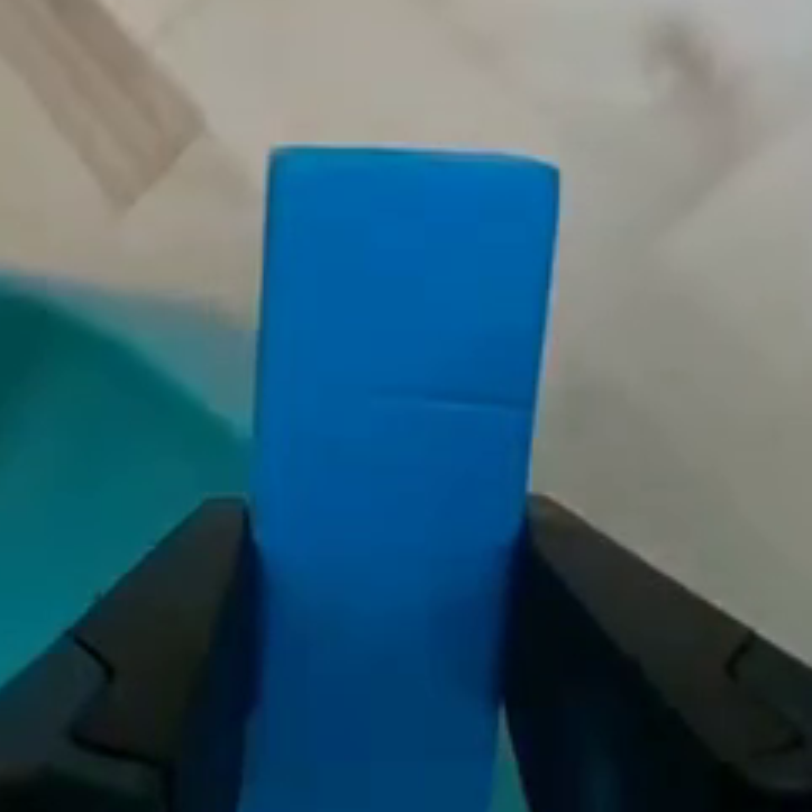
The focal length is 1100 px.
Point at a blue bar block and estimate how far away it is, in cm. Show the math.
Position in the image: (409, 237)
Edge pixels: (257, 536), (509, 552)
Span in the image = √((509 - 257)² + (552 - 536)²) = 253 px
Physical span ≈ 2.2 cm
Distance = focal length × physical span / span in the image = 1100 × 2.2 / 253 = 9.6 cm
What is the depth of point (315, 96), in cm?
21.5
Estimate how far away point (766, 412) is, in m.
0.190
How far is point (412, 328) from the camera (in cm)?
9.2
